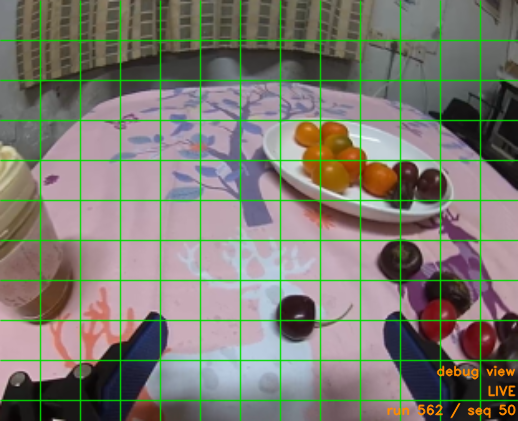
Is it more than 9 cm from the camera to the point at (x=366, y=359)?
yes
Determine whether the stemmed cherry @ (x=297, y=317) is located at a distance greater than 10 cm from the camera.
yes
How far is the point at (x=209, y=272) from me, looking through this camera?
around 19.8 cm
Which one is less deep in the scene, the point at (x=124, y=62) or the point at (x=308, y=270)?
the point at (x=308, y=270)
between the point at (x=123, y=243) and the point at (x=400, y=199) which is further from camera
the point at (x=400, y=199)
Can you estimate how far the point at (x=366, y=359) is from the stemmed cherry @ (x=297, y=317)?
around 5.9 cm
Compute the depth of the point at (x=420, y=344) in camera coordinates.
around 7.2 cm
